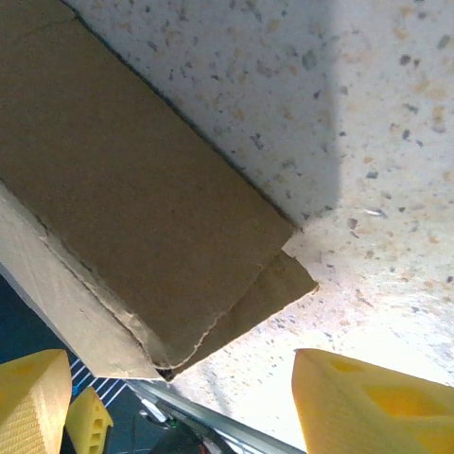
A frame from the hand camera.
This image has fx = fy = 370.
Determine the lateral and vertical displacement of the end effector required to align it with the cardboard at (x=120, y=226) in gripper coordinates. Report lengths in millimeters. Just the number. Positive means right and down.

(-14, -35)

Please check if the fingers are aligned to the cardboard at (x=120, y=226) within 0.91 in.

no

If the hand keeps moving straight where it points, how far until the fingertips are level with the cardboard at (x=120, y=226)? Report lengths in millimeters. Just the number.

10

